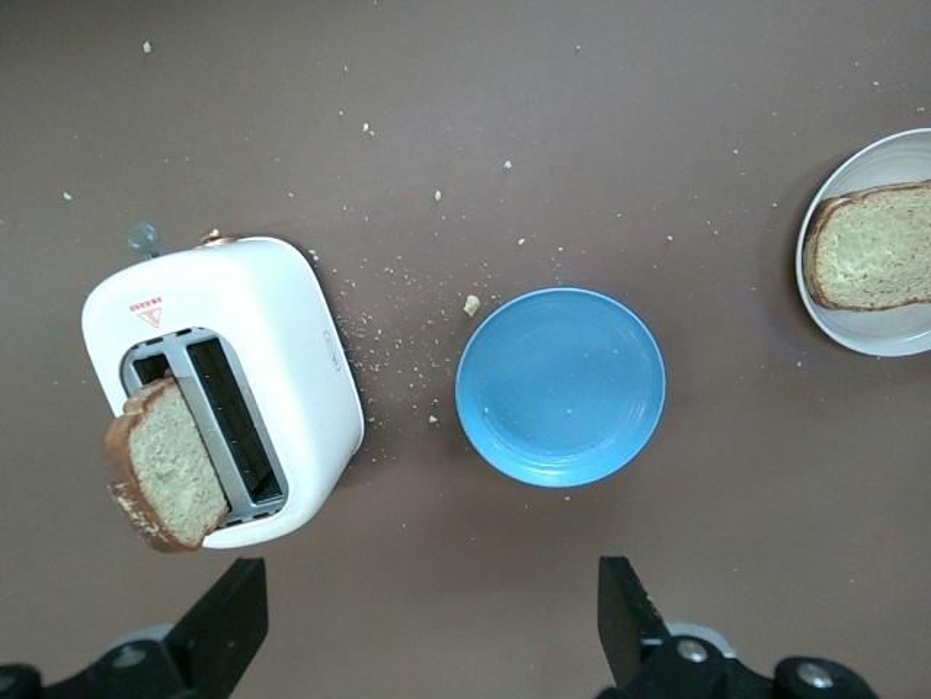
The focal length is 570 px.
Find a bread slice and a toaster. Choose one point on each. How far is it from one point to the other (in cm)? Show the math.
Bread slice: at (166, 487), depth ≈ 36.0 cm
Toaster: at (227, 313), depth ≈ 38.1 cm
Difference in the image plane ≈ 11.7 cm
Depth difference = 38.1 - 36.0 = 2.1 cm
Total distance = √(difference in the image plane² + depth difference²) = √(11.7² + 2.1²) = 11.9 cm
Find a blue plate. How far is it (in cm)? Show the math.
Location: (560, 379)
Edge pixels: (456, 387), (664, 387)
Size in the image = 664 - 456 = 208 px
True size ≈ 19.7 cm
Depth = focal length · true size / size in the image = 570 · 19.7 / 208 = 54.0 cm
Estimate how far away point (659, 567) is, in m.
0.604
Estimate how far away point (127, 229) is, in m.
0.526
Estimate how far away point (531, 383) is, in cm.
55.0
